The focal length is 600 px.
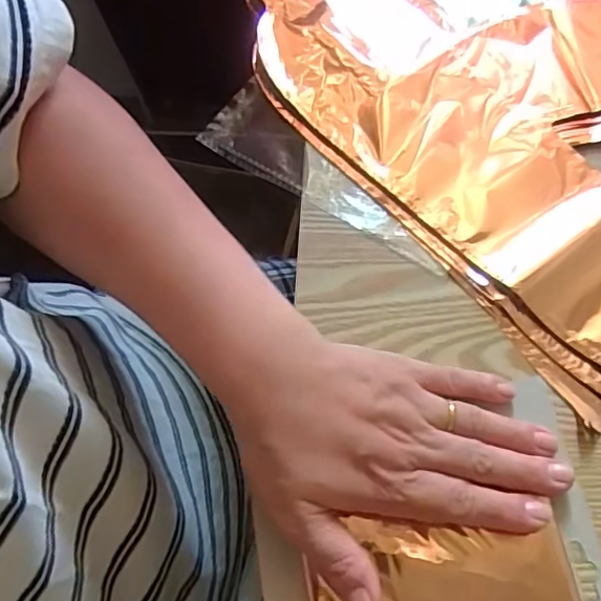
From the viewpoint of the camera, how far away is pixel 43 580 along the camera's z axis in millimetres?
291

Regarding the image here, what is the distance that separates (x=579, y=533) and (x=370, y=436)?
11.8 cm

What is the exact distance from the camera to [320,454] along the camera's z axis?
0.284 meters

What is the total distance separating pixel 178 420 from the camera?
430 mm

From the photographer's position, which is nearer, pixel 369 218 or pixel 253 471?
pixel 253 471

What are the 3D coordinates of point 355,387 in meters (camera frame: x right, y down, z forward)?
(0.028, 0.041, 0.295)

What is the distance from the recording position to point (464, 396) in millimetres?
313

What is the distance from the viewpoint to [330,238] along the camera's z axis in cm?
36.6

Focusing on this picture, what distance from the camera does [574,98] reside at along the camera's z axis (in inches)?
14.89

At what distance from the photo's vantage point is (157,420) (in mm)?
402

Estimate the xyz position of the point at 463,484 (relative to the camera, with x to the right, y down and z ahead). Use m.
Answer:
(0.080, 0.088, 0.293)

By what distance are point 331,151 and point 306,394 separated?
0.173 m

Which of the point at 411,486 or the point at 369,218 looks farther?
the point at 369,218

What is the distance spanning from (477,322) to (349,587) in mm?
152

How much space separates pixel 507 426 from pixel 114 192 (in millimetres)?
228

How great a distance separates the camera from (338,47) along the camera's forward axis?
40.7 cm

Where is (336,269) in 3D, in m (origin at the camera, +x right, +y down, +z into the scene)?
(0.023, -0.020, 0.359)

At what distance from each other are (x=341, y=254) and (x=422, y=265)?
1.94 inches

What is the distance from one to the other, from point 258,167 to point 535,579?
280mm

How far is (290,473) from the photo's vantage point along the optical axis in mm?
283
